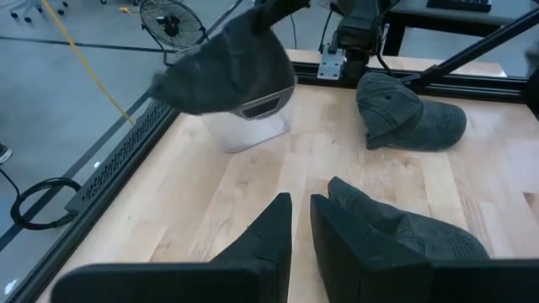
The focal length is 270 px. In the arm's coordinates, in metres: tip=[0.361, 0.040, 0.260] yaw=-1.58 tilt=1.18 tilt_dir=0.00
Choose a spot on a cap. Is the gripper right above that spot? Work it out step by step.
Cap: pixel (227, 63)
Spot straight below the gripper: below the picture
Gap right in the picture ≈ -0.075 m
Gap up in the picture ≈ 0.292 m
Picture right, in the arm's axes = (cos(yaw), sin(yaw)) = (cos(-1.58), sin(-1.58)) = (-0.009, -1.000)
Picture up, in the arm's axes = (-sin(yaw), cos(yaw)) = (1.000, -0.009)
Move = gap right × picture right + gap up × picture up = -0.075 × (-0.009, -1.000) + 0.292 × (1.000, -0.009) = (0.293, 0.072) m
Goal = tip + move = (0.361, 0.040) + (0.293, 0.072) = (0.654, 0.112) m
Length of the move = √(0.293² + 0.072²) = 0.302 m
Lined up (within 0.02 m)? 0.302 ≥ 0.02, so no
